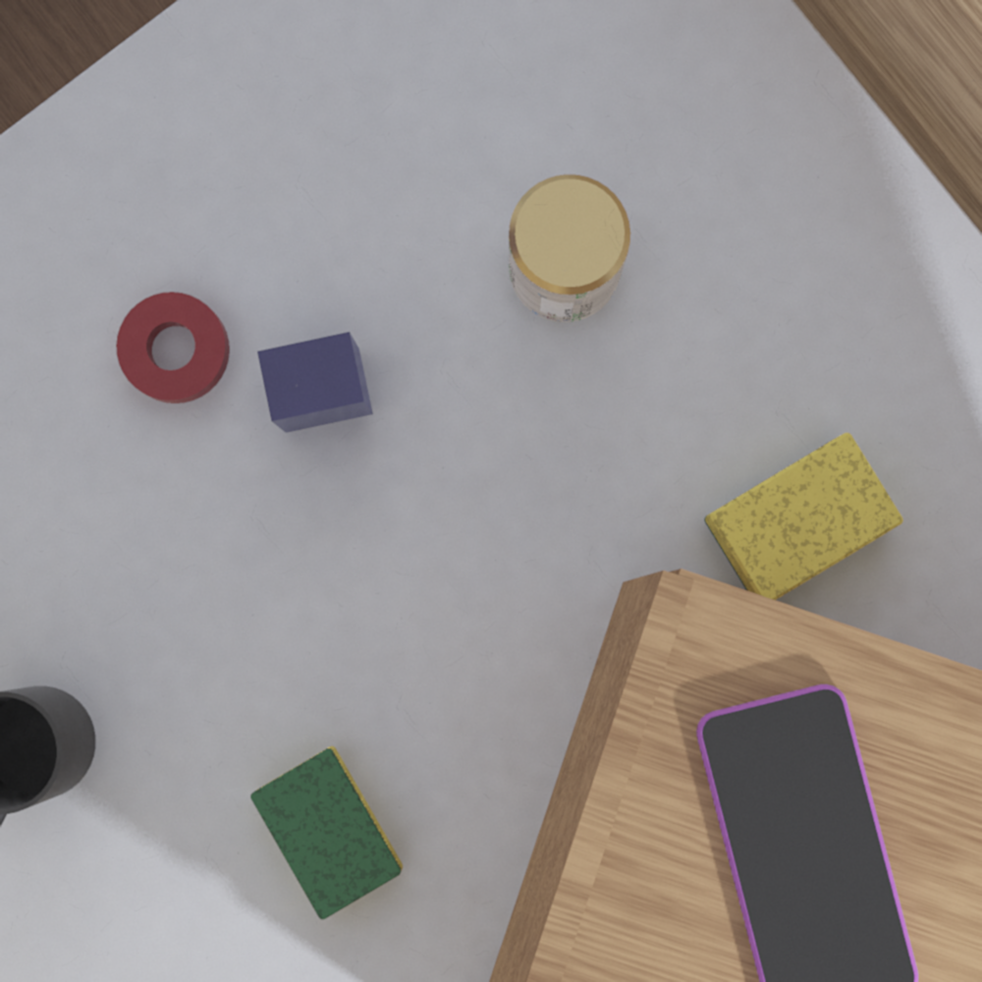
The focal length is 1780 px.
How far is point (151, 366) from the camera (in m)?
1.164
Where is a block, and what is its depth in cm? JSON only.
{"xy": [314, 382], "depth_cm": 111.0}
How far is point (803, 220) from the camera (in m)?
1.185
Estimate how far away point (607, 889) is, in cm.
84.3
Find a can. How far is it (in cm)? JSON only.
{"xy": [568, 246], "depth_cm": 107.4}
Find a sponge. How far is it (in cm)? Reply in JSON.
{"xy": [803, 518], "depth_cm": 113.0}
